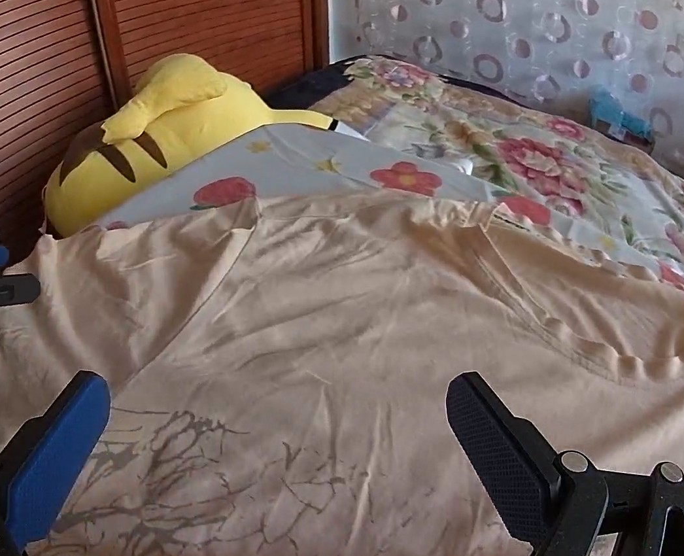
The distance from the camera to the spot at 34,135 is 598 mm.
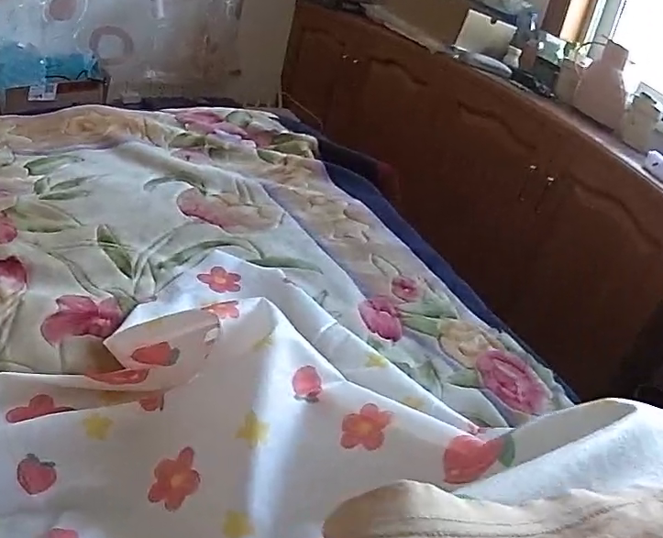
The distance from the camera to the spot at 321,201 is 987 mm.
